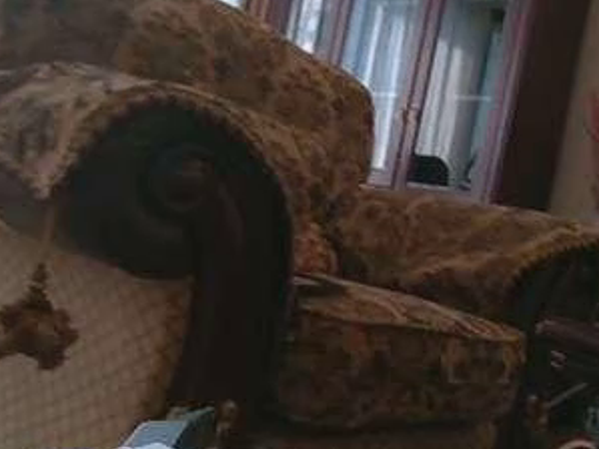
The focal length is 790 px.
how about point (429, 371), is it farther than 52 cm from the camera yes
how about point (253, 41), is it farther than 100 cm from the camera yes
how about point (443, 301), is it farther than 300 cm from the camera no
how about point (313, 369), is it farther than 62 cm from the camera yes
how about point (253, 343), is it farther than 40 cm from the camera yes
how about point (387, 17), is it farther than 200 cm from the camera yes
